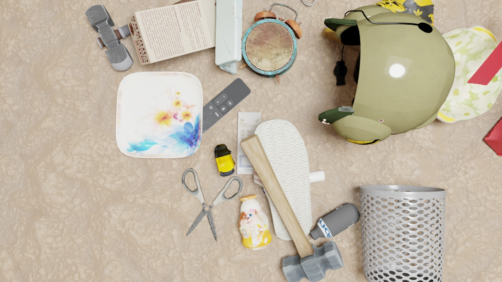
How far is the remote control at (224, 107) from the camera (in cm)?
79.0
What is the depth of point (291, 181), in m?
0.71
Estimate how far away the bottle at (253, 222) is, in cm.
74.4
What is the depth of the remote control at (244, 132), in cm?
78.3
